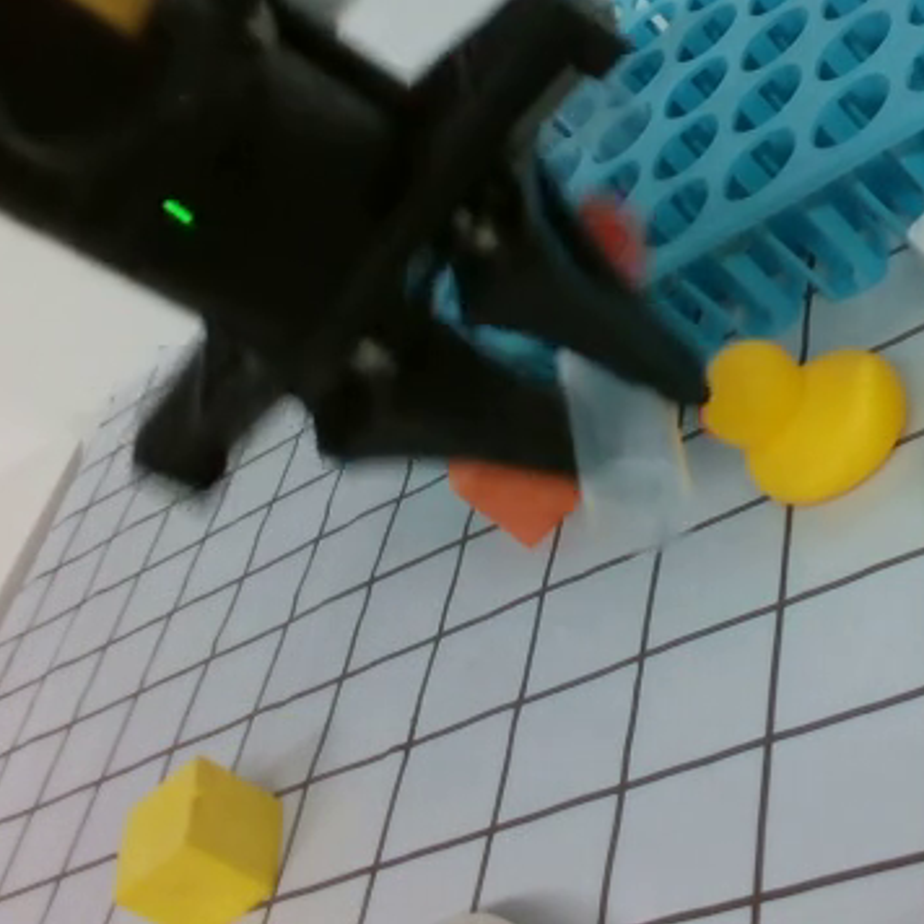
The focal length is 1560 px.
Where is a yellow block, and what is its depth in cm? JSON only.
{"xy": [198, 839], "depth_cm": 46.2}
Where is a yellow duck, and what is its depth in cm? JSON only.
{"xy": [811, 416], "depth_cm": 40.7}
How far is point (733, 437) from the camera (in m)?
0.418
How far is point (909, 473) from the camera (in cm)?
40.1
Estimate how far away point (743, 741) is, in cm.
38.2
